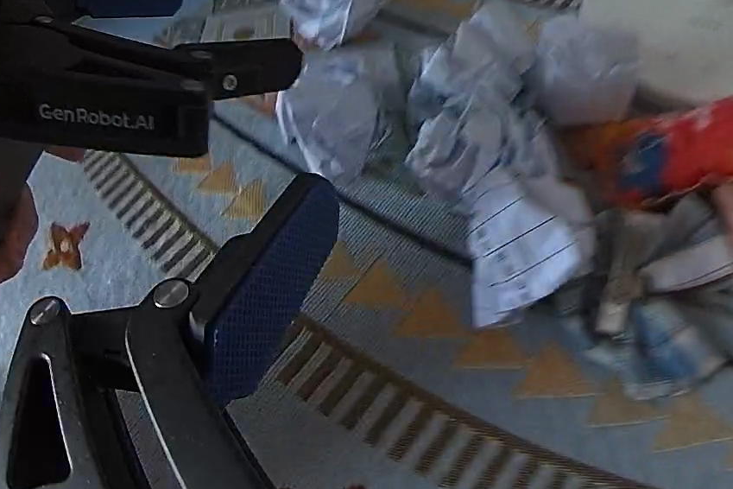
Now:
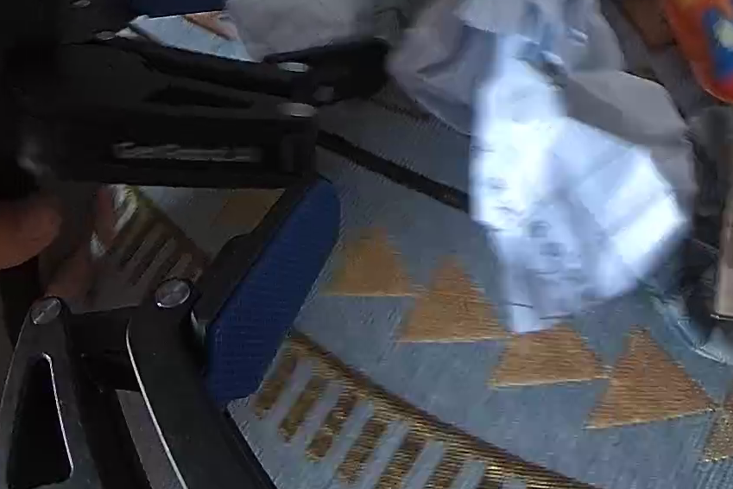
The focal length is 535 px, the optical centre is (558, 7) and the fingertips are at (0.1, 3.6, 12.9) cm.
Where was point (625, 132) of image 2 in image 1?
[555, 213]
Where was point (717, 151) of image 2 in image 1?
[611, 235]
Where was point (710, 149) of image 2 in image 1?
[608, 234]
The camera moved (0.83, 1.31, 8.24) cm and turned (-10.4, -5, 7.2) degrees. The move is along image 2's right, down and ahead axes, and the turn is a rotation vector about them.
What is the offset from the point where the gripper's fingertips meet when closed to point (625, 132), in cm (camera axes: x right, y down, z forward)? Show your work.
Match in image 1: (555, 213)
Lens distortion: too large to triangulate
Depth ≈ 10.0 cm
Right of the camera = (x - centre x) · depth / focal length = (625 - 558) · 10.0 / 535 = 1.3 cm
Down from the camera = (y - centre y) · depth / focal length = (132 - 7) · 10.0 / 535 = 2.3 cm
From the fingertips = (right, down, depth) - fingertips = (1.3, 2.3, 10.0) - (0.1, 3.6, 12.9) = (1.2, -1.3, -2.9) cm
Would closing now pinch that exact spot? no
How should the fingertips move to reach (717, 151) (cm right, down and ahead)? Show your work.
Match in image 1: (611, 235)
Lens distortion: significant, but it mostly cancels in the depth
Corrected for the turn = (611, 235) rotated by (10.4, 5, -7.2) degrees = (676, 119)
Shift in x = 676 - 717 = -41 px
Pixels from centre = 676 - 558 = 118 px
Depth = (focal length · move right - pixels from centre · move ahead) / shift = (535 · 0.83 - 118 · 8.24) / (-41) = (444.05 - 972.32) / (-41) = -528.27 / (-41) = 12.9 cm
Right of the camera ≈ 4.1 cm
Down from the camera ≈ 3.7 cm
From the fingertips = (right, down, depth) - fingertips = (4.1, 3.7, 12.9) - (0.1, 3.6, 12.9) = (4.0, 0.1, 0.0) cm
Would closing now pinch that exact spot? maybe
